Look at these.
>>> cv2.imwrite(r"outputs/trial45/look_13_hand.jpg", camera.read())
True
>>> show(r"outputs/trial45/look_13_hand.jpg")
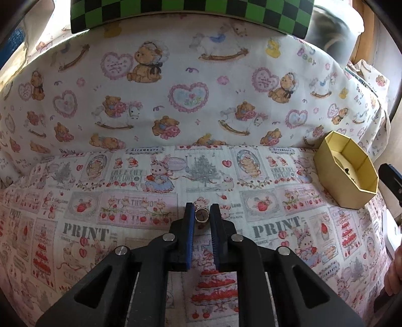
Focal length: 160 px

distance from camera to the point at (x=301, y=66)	102 mm.
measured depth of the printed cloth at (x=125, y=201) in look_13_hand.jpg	122 mm.
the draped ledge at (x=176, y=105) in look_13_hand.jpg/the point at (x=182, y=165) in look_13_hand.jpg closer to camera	The draped ledge at (x=176, y=105) in look_13_hand.jpg.
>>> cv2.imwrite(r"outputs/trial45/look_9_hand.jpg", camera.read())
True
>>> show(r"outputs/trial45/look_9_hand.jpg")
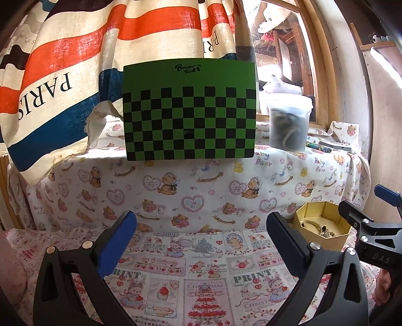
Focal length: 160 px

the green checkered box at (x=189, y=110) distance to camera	174 mm.
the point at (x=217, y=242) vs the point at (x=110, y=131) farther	The point at (x=110, y=131).
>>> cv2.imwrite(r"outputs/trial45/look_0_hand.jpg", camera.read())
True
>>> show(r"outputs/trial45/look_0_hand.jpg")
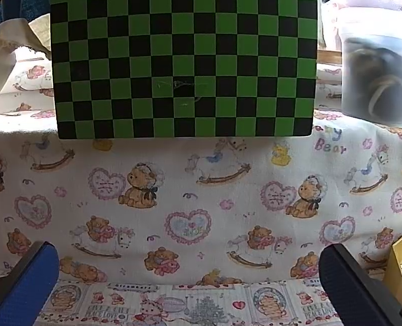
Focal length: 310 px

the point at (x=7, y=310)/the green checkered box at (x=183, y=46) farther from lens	The green checkered box at (x=183, y=46).
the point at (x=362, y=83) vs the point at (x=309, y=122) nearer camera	The point at (x=309, y=122).
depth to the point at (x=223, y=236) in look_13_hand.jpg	79 mm.
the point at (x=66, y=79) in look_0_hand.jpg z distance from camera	176 mm.
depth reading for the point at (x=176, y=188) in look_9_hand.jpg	228 mm.
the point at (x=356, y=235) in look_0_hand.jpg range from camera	250 mm.
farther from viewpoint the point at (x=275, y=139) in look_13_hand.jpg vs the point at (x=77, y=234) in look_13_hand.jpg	The point at (x=275, y=139) in look_13_hand.jpg.
